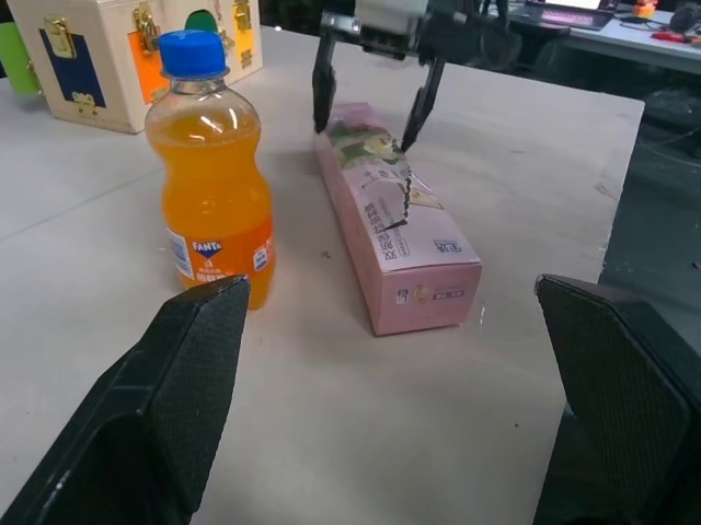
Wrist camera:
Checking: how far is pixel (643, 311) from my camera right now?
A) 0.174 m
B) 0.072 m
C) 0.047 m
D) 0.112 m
B
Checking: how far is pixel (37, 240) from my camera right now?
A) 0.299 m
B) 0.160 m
A
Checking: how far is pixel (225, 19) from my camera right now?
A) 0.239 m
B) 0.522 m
B
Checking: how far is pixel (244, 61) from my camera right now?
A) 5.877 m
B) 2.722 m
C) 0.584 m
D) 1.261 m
C
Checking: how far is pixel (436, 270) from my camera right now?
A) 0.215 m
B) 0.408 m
A
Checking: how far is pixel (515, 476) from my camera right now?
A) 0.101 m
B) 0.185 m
B
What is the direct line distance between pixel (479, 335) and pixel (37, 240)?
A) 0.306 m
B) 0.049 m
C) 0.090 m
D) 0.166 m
A
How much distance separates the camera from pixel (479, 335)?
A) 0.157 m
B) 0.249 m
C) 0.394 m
B
